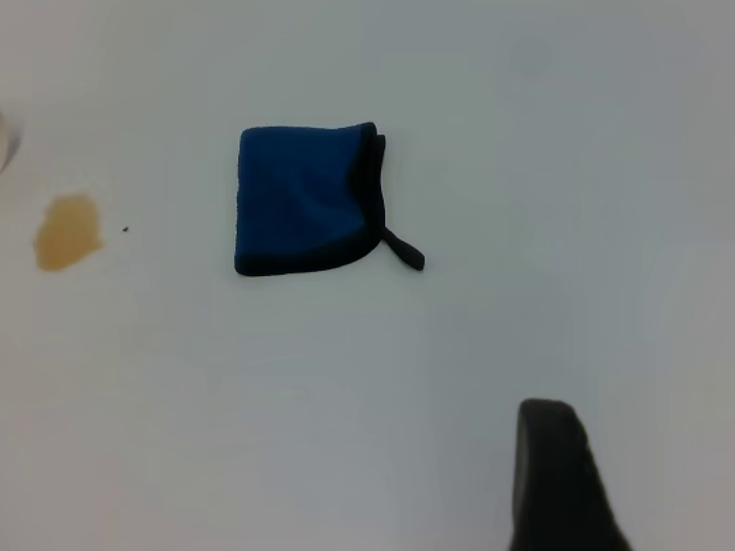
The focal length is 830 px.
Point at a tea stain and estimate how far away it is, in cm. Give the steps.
Location: (68, 237)
Endpoints: (35, 236), (98, 227)
Apparent size = √((98 − 35)² + (236 − 227)²) = 64 px
Physical size ≈ 4.6 cm
Depth = focal length × physical size ÷ apparent size = 830 × 4.6 ÷ 64 = 59.7 cm
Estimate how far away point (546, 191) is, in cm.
59.4
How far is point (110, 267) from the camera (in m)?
0.585
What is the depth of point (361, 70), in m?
0.678
